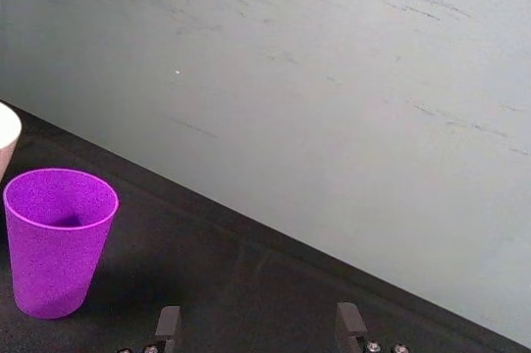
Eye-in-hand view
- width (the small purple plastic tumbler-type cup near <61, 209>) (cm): 5
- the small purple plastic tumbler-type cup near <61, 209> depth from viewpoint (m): 0.26
